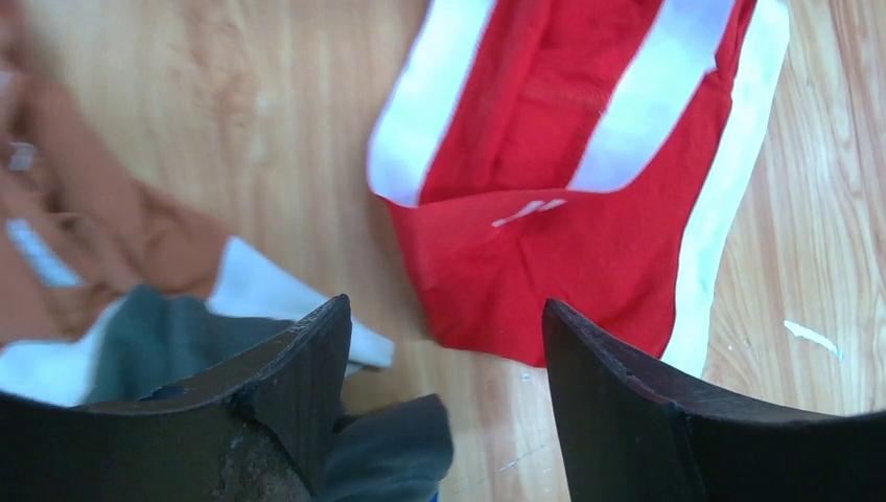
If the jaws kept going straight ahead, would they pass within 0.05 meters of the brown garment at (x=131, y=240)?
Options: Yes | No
No
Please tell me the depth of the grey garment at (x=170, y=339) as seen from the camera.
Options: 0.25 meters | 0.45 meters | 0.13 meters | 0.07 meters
0.13 meters
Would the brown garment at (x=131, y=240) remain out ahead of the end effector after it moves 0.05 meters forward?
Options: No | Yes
No
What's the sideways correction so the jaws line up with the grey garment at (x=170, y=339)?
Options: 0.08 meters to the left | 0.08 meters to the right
0.08 meters to the left
